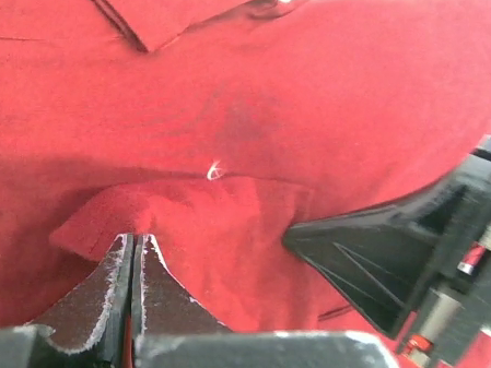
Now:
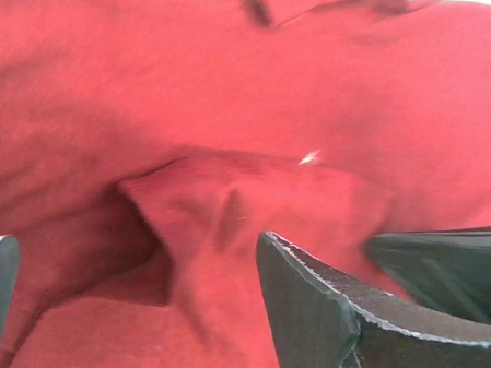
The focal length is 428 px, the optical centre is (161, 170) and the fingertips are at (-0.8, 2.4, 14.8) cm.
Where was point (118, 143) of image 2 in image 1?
[19, 191]
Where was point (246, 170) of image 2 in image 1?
[151, 194]
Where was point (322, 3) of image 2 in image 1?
[192, 24]
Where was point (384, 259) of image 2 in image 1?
[300, 249]
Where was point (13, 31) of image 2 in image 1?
out of view
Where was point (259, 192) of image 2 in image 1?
[172, 213]
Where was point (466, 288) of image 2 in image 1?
[368, 264]
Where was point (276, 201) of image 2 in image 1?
[191, 218]
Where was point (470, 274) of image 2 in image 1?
[371, 251]
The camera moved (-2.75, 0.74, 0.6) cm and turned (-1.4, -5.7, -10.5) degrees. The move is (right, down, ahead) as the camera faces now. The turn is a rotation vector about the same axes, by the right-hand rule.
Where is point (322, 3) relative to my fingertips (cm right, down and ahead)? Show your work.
In image 1: (192, 24)
Lens distortion: small
With the camera's turn undone = (192, 24) rotated by (1.4, 5.7, 10.5) degrees = (263, 22)
Shift in x = 263 − 322 = -59 px
Pixels from centre = 263 − 161 = 102 px
Depth = (focal length × move right − pixels from centre × move ahead) / shift = (428 × (-2.75) − 102 × 0.6) / (-59) = (-1177 − 61.2) / (-59) = -1238.2 / (-59) = 21.0 cm
Right of the camera = (x − centre x) × depth / focal length = (322 − 161) × 21.0 / 428 = 7.9 cm
Down from the camera = (y − centre y) × depth / focal length = (3 − 170) × 21.0 / 428 = -8.2 cm
Offset = (right, down, depth) − fingertips = (7.9, -8.2, 21.0) − (-0.8, 2.4, 14.8) = (8.7, -10.6, 6.2) cm
Between the fingers? no
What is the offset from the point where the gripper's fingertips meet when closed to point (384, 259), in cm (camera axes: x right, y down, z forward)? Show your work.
In image 1: (300, 249)
Lens distortion: small
With the camera's turn undone = (300, 249) rotated by (1.4, 5.7, 10.5) degrees = (331, 270)
Shift in x = 331 − 384 = -53 px
Pixels from centre = 331 − 161 = 170 px
Depth = (focal length × move right − pixels from centre × move ahead) / shift = (428 × (-2.75) − 170 × 0.6) / (-53) = (-1177 − 102) / (-53) = -1279 / (-53) = 24.1 cm
Right of the camera ≈ 12.7 cm
Down from the camera ≈ 5.1 cm
Offset = (right, down, depth) − fingertips = (12.7, 5.1, 24.1) − (-0.8, 2.4, 14.8) = (13.5, 2.7, 9.3) cm
Between the fingers? no
